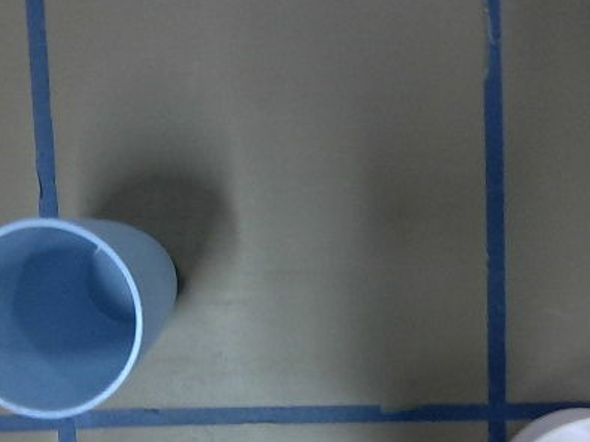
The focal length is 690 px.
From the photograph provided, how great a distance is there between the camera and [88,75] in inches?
13.60

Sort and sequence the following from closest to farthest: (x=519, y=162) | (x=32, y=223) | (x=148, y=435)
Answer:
(x=32, y=223) < (x=519, y=162) < (x=148, y=435)

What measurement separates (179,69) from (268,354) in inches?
5.83

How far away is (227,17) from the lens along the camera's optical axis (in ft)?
1.110

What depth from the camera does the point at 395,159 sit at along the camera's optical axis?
1.108ft

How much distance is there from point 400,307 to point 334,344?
0.038 m

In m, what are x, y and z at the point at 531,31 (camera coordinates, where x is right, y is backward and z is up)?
(0.113, -0.328, 0.091)

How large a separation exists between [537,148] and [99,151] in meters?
0.215

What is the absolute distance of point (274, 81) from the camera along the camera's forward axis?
0.339 m

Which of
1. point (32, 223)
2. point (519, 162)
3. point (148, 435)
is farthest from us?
point (148, 435)

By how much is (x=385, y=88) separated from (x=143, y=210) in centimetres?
13.3

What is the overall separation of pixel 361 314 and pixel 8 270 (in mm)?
164

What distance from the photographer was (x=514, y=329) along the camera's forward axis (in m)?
0.340

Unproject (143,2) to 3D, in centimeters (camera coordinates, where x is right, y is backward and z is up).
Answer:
(-7.2, -34.1, 10.5)

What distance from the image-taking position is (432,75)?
13.11 inches

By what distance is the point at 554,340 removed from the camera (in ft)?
1.113

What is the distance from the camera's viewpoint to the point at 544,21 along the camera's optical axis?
327mm

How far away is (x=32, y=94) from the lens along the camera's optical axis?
349mm

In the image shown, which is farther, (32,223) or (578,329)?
(578,329)

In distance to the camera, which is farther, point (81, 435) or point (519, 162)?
point (81, 435)

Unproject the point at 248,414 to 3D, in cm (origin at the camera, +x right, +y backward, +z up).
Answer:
(-2.4, -35.3, -10.0)

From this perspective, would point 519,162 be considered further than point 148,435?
No

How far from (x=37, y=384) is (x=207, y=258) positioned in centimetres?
9.8
